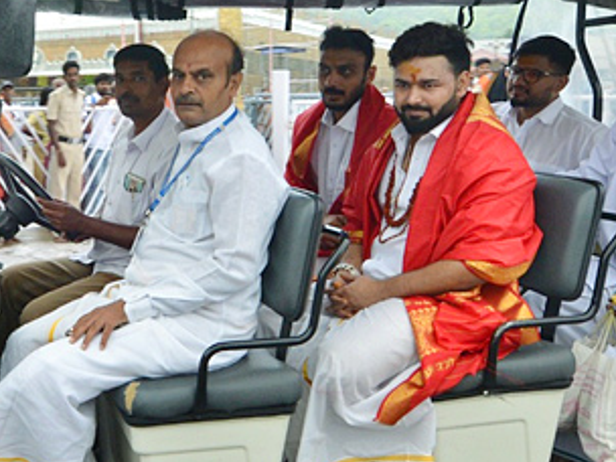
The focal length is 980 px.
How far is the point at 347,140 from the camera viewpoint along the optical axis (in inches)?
196

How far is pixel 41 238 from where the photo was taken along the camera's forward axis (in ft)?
38.5

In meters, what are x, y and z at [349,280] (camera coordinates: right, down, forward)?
(0.14, 0.17, 3.36)

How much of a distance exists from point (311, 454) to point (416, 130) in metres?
1.22

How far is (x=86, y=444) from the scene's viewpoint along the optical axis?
9.29 feet

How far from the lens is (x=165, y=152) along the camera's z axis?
401 cm

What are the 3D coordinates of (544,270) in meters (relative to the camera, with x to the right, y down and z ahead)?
(0.81, 0.14, 3.52)

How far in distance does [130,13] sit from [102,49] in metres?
33.6

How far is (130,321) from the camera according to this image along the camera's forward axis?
118 inches

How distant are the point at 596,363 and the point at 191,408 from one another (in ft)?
4.79

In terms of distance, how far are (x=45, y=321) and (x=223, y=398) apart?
2.71ft

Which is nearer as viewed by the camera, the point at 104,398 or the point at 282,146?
the point at 104,398

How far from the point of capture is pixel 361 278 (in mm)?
3319

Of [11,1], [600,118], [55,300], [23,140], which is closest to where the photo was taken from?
[11,1]

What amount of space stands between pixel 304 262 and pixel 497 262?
2.04ft

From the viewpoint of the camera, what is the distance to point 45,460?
2.80m

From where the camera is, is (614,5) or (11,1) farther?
(614,5)

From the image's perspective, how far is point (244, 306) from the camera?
313 centimetres

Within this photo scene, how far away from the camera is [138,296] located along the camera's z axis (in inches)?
119

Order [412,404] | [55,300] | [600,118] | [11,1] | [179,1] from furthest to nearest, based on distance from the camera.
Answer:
[600,118], [179,1], [55,300], [412,404], [11,1]

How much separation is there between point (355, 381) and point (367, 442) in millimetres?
214

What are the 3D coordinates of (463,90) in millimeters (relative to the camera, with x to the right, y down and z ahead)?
(547, -502, 3595)
